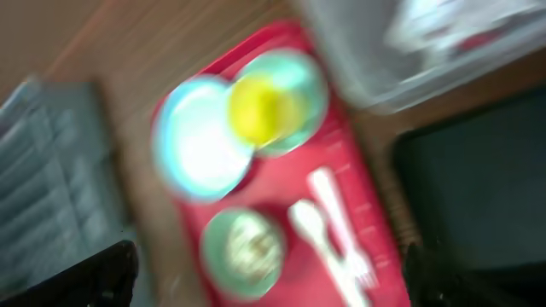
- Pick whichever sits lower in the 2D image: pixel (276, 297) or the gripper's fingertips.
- pixel (276, 297)
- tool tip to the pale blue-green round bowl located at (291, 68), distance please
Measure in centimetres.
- 28.3 centimeters
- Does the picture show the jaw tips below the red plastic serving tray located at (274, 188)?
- yes
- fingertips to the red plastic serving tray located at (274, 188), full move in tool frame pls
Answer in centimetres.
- 0.3 centimeters to the right, then 13.5 centimeters down, then 26.1 centimeters forward
